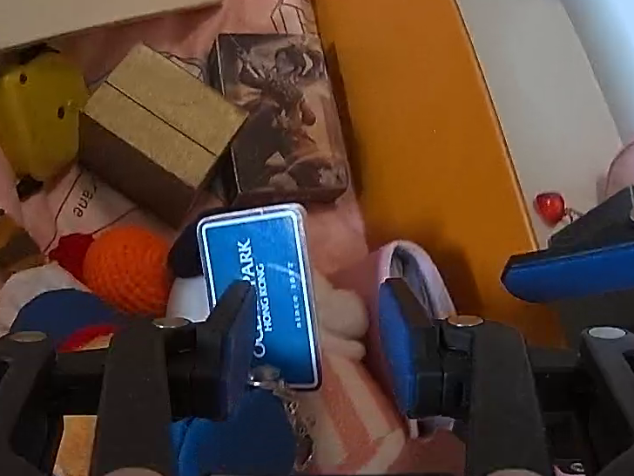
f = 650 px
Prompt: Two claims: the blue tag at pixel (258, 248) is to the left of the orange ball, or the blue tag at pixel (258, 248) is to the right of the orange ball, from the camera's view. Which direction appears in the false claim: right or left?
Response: left

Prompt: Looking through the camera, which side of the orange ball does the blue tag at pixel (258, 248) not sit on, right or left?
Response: left

